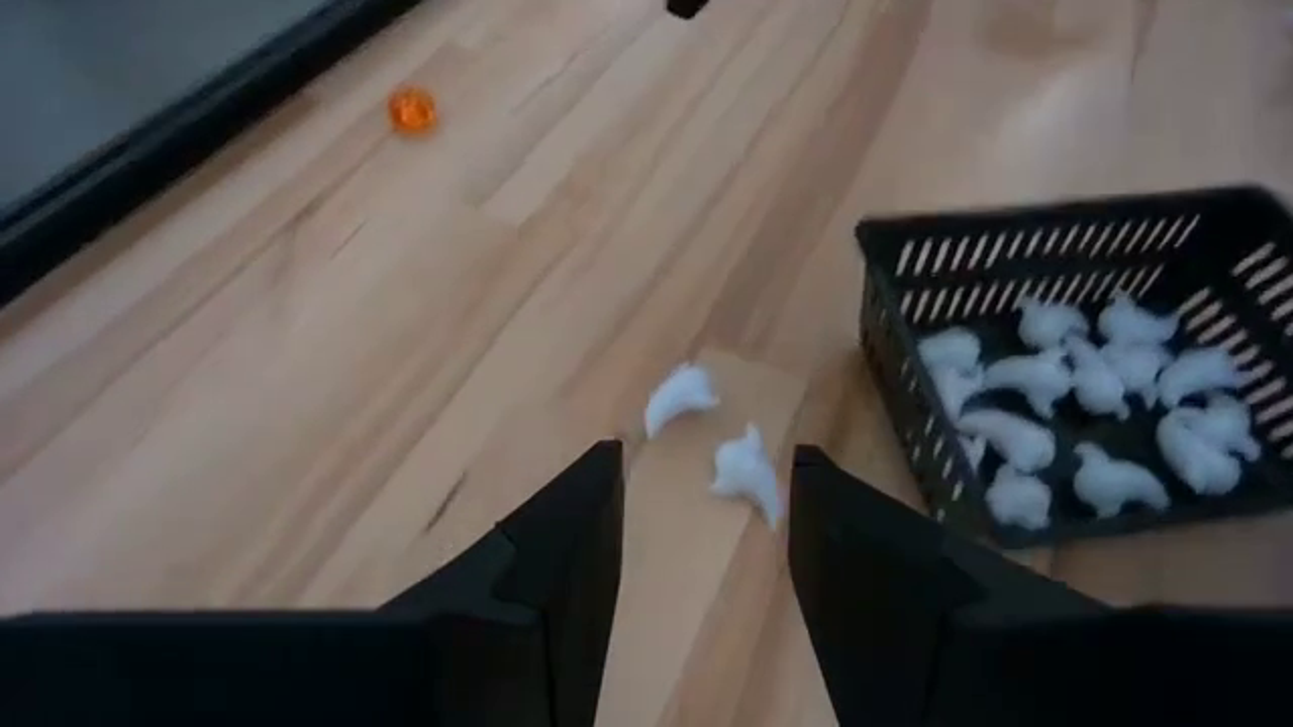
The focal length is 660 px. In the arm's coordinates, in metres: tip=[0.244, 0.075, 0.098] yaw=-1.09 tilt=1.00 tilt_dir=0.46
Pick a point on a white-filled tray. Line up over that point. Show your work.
White-filled tray: at (1051, 364)
Where the gripper would land: (674, 649)
Gap right in the picture: about 0.140 m
Gap up in the picture: about 0.096 m
Picture right, in the arm's axes = (cos(yaw), sin(yaw)) = (cos(-1.09), sin(-1.09)) = (0.462, -0.887)
Picture up, in the arm's axes = (-sin(yaw), cos(yaw)) = (0.887, 0.462)
Move = gap right * picture right + gap up * picture up = 0.140 * (0.462, -0.887) + 0.096 * (0.887, 0.462) = (0.150, -0.080) m
Goal = tip + move = (0.244, 0.075) + (0.150, -0.080) = (0.394, -0.005) m
Length of the move = sqrt(0.150^2 + (-0.080)^2) = 0.170 m
Lined up before the move (within 0.02 m)? 0.170 >= 0.02, so no
